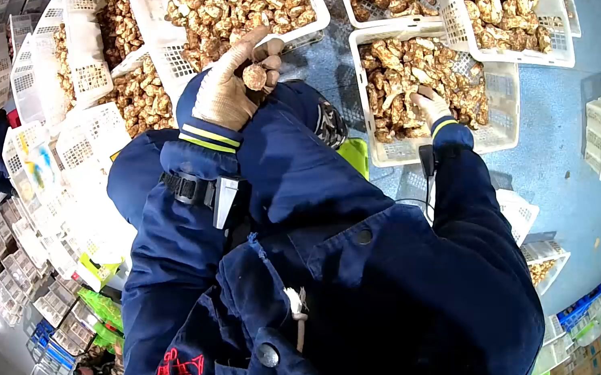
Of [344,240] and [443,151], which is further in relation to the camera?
[443,151]

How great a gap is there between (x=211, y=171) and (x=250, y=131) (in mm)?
89

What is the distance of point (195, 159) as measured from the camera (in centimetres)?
26.5

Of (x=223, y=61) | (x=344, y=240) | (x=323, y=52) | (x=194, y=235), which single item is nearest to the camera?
(x=344, y=240)

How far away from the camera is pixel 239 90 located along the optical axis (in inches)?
11.23

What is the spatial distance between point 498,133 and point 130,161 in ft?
3.104

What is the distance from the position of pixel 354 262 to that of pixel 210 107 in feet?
0.746

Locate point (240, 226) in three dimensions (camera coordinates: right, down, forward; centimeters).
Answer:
(-8.9, 5.7, 35.6)

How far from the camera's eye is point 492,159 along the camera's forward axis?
2.336 ft

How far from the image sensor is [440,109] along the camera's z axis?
1.564ft

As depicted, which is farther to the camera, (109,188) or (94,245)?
(94,245)

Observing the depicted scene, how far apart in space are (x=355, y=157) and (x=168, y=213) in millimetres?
523

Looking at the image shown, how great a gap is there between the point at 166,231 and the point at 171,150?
3.84 inches

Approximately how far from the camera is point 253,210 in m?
0.369

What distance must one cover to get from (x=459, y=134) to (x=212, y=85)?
44.1 centimetres

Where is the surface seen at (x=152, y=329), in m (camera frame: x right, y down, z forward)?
(-0.152, 0.148, 0.190)

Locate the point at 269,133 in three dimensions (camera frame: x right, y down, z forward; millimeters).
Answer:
(-43, -77, 342)

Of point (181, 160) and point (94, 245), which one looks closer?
point (181, 160)

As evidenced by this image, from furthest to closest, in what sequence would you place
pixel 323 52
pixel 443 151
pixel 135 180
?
pixel 323 52 → pixel 443 151 → pixel 135 180

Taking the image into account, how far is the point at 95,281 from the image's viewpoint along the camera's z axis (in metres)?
1.258

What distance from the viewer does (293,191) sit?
34.6 cm

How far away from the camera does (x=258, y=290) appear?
199mm

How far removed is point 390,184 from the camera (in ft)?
2.726
